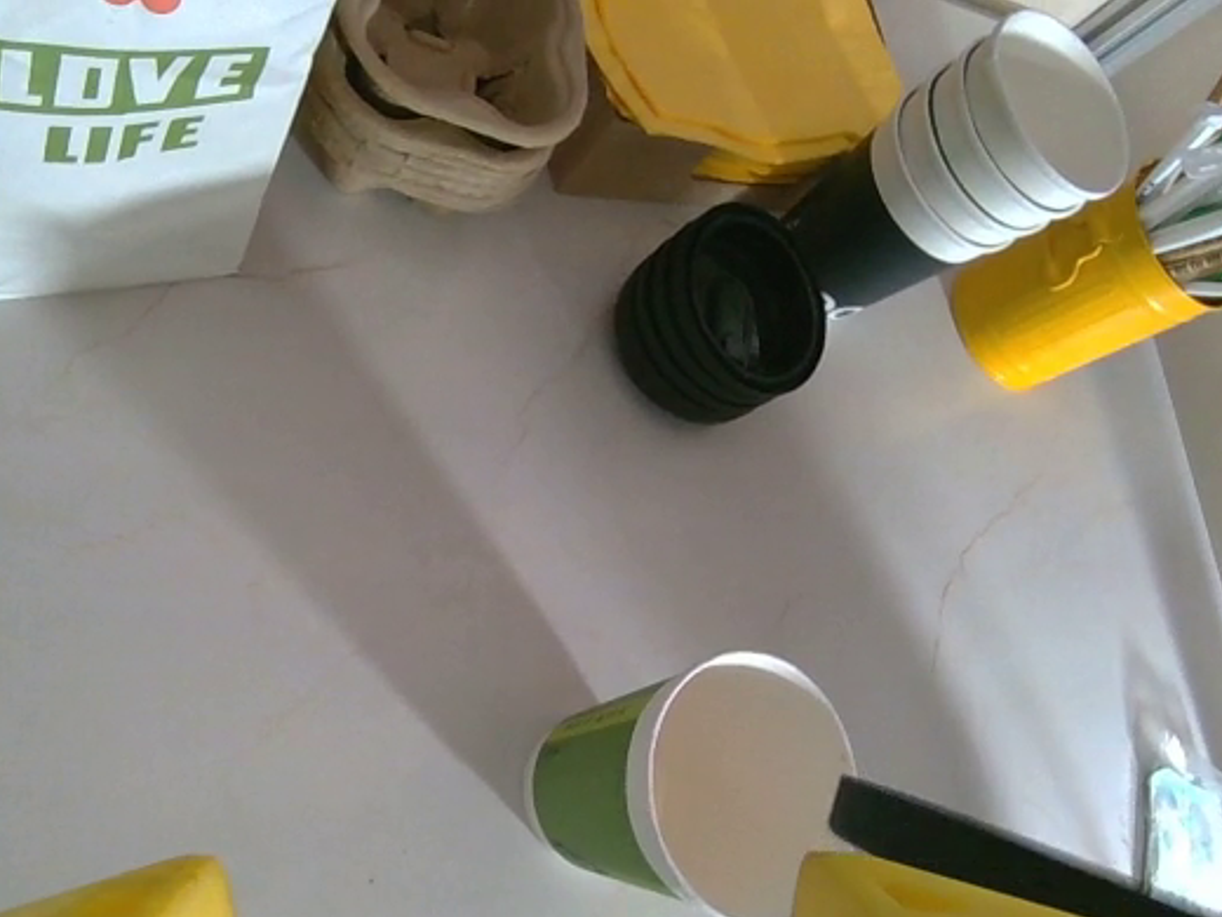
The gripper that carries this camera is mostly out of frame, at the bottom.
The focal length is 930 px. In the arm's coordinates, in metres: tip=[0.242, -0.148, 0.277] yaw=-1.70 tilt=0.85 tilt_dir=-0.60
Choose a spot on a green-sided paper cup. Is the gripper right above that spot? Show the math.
Green-sided paper cup: at (687, 788)
Where the gripper would land: (168, 856)
Error right in the picture ≈ 0.152 m
Error up in the picture ≈ 0.021 m
Picture right, in the arm's axes = (cos(yaw), sin(yaw)) = (cos(-1.70), sin(-1.70)) = (-0.129, -0.992)
Picture up, in the arm's axes = (-sin(yaw), cos(yaw)) = (0.992, -0.129)
Move = error right × picture right + error up × picture up = 0.152 × (-0.129, -0.992) + 0.021 × (0.992, -0.129) = (0.001, -0.153) m
Target = tip + move = (0.242, -0.148) + (0.001, -0.153) = (0.243, -0.301) m
Distance to move = √(0.001² + (-0.153)²) = 0.153 m
Lined up (within 0.02 m)? 0.153 ≥ 0.02, so no
